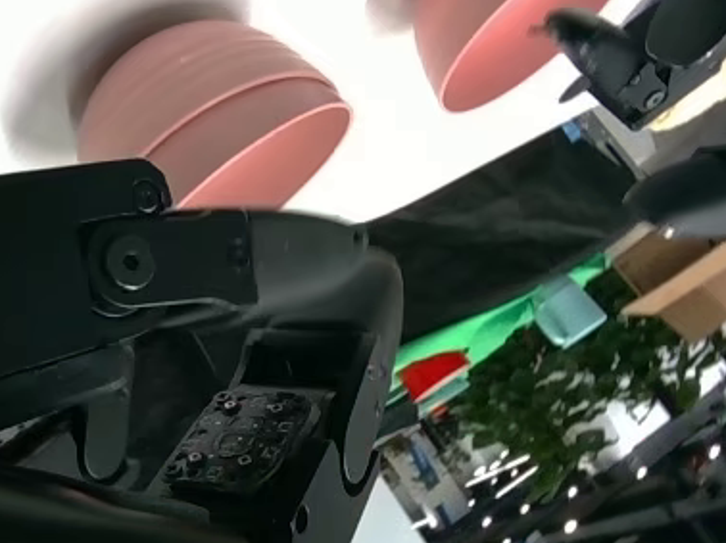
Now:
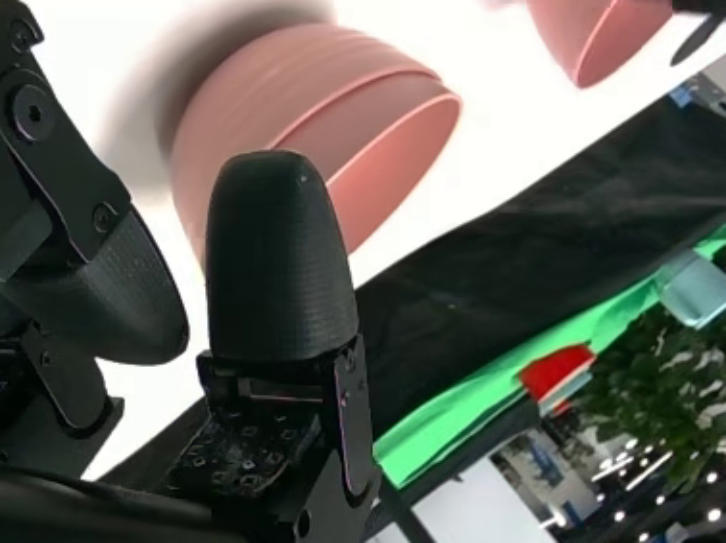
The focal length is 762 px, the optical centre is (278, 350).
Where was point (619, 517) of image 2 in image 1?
[486, 522]
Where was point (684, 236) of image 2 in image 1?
[561, 261]
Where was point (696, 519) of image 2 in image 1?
[554, 529]
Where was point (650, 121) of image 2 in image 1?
[543, 150]
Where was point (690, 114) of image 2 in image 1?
[579, 149]
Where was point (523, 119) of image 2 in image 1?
[420, 133]
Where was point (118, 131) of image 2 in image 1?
[32, 93]
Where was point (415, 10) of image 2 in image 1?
[325, 19]
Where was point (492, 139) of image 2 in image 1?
[390, 148]
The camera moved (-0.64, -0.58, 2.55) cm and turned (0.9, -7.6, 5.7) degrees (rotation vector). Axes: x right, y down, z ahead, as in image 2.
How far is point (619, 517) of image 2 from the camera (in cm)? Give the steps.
Match in image 1: (486, 522)
Lens distortion: small
Corrected for the turn = (486, 522) rotated by (-0.9, 7.6, -5.7) degrees = (618, 515)
Parallax in y = 515 - 517 = -2 px, too small to triangulate
Depth by eye ≈ 423.1 cm
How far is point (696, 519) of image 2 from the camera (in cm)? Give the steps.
Match in image 1: (554, 529)
Lens distortion: small
Corrected for the turn = (554, 529) rotated by (-0.9, 7.6, -5.7) degrees = (695, 518)
Parallax in x = 695 - 696 = -1 px, too small to triangulate
Depth by eye ≈ 415.7 cm
